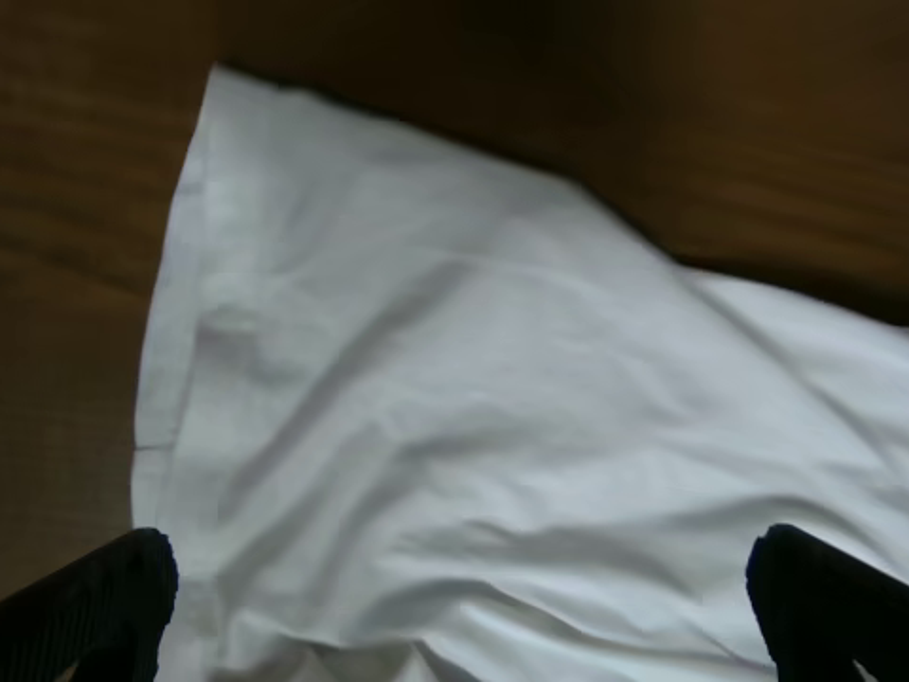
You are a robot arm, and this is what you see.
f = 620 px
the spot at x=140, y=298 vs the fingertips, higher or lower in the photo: Higher.
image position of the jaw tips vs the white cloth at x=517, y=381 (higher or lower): Lower.
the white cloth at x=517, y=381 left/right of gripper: Right.
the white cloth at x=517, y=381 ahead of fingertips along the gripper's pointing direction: 5.1 inches.
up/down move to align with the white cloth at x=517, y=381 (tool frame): Down: 1.7 inches.
